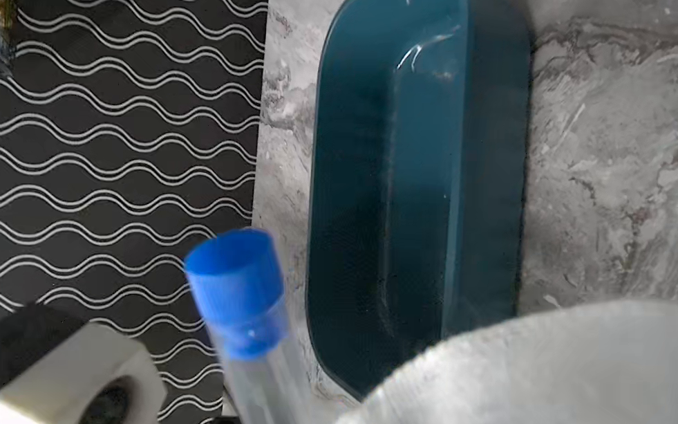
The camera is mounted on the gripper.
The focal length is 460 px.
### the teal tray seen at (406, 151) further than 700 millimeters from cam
No.

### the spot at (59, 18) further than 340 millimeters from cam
Yes.

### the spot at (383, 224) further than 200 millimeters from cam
Yes.

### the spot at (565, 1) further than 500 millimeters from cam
No.

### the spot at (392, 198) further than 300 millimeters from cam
Yes.

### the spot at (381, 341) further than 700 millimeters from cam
No.

